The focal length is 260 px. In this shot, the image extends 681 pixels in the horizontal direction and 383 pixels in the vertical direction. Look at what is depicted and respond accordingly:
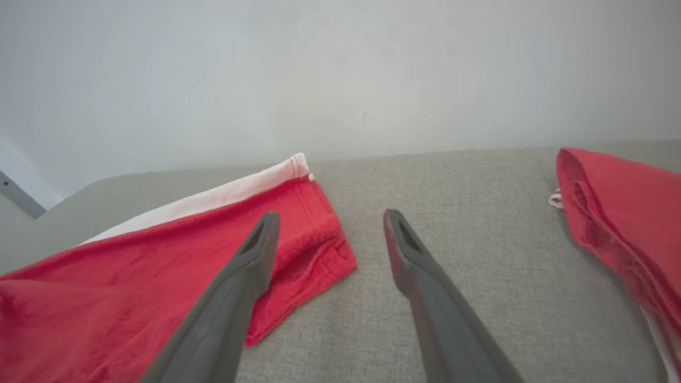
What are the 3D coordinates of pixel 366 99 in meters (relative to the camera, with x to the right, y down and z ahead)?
(0.039, -0.183, 0.421)

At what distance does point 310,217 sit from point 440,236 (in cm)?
11.5

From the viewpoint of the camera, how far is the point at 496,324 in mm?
146

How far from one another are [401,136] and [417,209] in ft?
0.827

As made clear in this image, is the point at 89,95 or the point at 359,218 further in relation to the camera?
the point at 89,95

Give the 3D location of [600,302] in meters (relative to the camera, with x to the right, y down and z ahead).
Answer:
(0.145, 0.051, 0.140)

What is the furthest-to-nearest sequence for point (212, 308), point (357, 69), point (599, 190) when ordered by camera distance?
1. point (357, 69)
2. point (599, 190)
3. point (212, 308)

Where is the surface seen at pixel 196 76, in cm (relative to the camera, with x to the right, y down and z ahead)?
(-26.3, -24.4, 46.1)

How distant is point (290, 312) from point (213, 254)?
0.097 metres

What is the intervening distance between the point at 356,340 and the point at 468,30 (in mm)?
394

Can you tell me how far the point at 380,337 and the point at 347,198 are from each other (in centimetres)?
14.8

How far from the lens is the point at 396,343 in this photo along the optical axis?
5.94 inches

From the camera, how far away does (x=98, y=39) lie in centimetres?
45.4

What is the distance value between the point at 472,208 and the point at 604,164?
0.092m

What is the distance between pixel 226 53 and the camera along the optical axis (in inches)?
16.69

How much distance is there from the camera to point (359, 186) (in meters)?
0.283

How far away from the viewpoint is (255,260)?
0.085 m

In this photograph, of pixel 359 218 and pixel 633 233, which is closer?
pixel 633 233

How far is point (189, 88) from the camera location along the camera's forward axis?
0.479 metres

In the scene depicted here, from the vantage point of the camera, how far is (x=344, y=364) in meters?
0.149

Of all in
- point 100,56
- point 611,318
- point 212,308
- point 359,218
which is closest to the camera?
point 212,308

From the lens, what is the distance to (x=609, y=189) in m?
0.162

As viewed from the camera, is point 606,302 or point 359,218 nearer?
point 606,302
